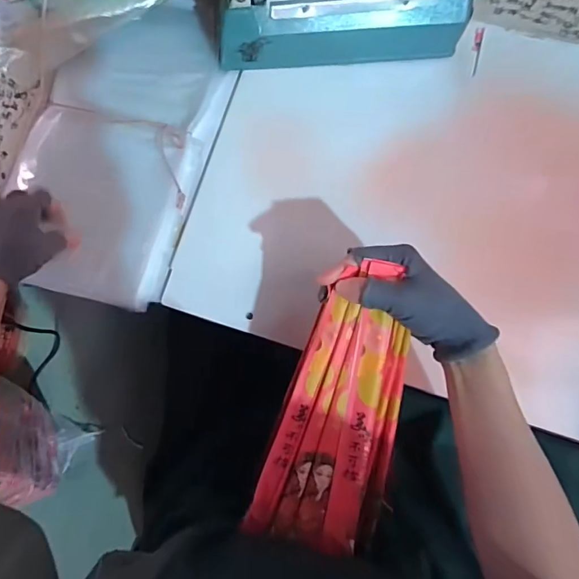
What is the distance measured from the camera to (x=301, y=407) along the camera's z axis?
16.03 inches

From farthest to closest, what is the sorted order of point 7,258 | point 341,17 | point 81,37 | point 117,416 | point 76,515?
point 117,416 > point 76,515 > point 341,17 > point 81,37 > point 7,258

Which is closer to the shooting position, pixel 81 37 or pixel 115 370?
pixel 81 37

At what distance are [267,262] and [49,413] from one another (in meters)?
0.676

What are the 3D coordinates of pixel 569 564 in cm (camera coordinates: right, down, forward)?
(19.2, 19.0, 36.4)

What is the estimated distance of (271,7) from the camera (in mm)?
475

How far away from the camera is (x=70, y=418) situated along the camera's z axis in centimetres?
88.6

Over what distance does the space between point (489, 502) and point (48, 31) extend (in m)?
0.616

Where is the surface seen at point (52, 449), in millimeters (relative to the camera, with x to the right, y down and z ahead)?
(-469, 313, 837)

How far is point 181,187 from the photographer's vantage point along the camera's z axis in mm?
501

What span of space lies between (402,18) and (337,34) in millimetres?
78

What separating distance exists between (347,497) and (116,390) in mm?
650

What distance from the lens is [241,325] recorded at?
49.2 cm

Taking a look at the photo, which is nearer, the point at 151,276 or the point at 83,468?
the point at 151,276

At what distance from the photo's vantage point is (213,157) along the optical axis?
1.754 feet

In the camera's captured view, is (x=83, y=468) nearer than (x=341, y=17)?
No

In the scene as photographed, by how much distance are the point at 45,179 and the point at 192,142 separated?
0.197m

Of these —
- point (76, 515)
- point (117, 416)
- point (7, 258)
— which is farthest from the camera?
point (117, 416)

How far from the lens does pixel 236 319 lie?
49.7cm

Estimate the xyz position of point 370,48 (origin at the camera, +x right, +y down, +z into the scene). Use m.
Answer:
(0.100, -0.305, 0.535)

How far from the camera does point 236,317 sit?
1.636 feet

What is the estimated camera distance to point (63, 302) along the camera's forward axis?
2.990 ft

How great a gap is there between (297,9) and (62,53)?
0.282m
